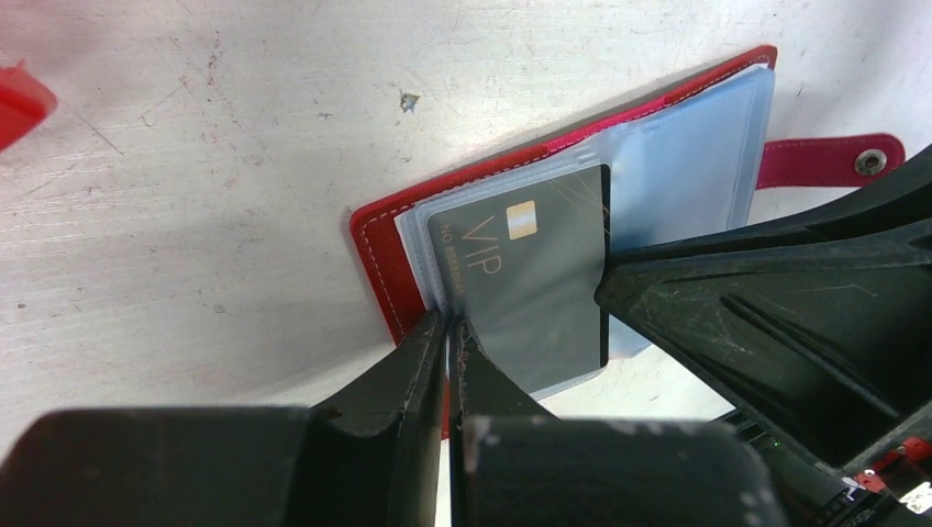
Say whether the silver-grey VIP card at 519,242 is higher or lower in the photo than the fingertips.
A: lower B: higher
B: higher
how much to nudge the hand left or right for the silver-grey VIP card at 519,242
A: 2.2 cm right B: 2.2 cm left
A: 2.2 cm right
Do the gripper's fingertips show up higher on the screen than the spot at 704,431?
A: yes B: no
A: yes
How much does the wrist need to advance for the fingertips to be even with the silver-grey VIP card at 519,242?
1.7 cm
